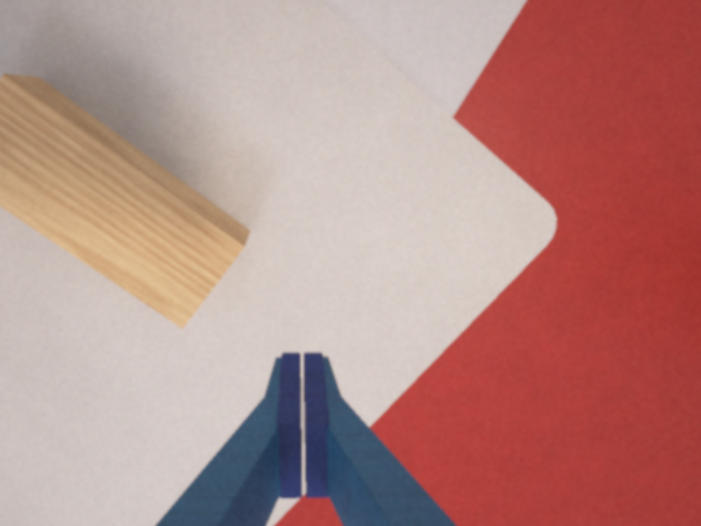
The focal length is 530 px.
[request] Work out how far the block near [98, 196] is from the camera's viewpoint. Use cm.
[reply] 22.0 cm
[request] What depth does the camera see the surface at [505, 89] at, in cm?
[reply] 118.1 cm
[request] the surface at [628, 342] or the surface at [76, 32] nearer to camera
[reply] the surface at [76, 32]
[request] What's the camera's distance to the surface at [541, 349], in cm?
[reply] 137.3 cm
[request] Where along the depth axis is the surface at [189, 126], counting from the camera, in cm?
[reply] 24.5 cm
